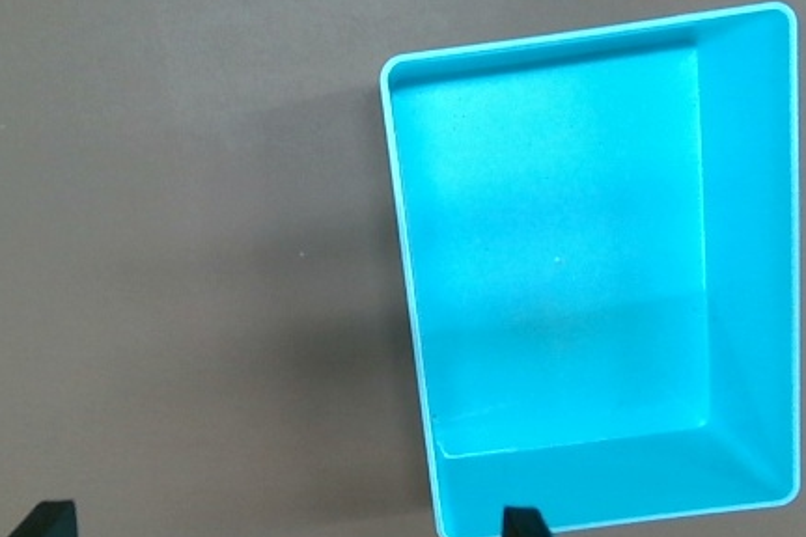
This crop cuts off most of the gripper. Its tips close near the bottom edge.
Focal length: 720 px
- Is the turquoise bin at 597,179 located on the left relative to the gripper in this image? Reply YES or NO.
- NO
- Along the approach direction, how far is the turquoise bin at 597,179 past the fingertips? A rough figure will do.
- 37 cm
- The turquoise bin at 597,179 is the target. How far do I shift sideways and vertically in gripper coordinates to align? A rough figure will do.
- 20 cm right; 8 cm up
